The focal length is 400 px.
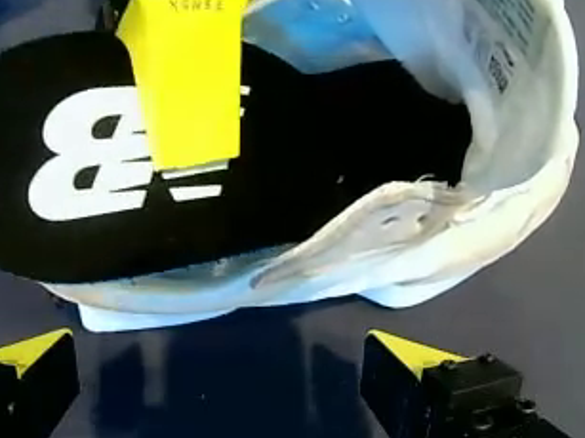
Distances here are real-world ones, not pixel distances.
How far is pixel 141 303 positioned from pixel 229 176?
0.047m

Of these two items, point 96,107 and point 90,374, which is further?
point 90,374

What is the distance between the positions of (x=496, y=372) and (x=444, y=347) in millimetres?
138

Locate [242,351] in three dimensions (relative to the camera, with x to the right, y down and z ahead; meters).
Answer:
(-0.023, 0.065, 0.188)

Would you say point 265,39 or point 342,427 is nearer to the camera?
point 265,39

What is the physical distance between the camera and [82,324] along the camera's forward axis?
17.9 cm

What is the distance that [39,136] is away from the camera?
0.072 metres

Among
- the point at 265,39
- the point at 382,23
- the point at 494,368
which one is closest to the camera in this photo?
the point at 494,368

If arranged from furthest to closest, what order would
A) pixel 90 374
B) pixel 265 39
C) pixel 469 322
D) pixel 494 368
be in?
pixel 469 322 → pixel 90 374 → pixel 265 39 → pixel 494 368

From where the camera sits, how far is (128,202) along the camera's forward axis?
3.41 inches

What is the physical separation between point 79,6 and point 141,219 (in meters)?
0.230

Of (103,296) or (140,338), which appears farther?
(140,338)

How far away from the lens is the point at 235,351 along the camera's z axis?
0.616ft

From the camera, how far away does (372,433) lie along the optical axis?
7.33 inches

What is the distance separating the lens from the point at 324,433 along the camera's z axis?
0.602 feet

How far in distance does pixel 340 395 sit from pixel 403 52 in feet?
0.523

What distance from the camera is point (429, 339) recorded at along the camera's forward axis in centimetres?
20.1

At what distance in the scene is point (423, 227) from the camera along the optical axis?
0.108m

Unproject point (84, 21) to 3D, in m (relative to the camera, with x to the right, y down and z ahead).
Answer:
(-0.137, -0.135, 0.221)

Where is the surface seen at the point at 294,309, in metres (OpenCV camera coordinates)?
(0.002, 0.045, 0.196)

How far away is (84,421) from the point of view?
16.7cm

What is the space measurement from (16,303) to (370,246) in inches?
7.29

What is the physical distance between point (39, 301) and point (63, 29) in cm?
18.2
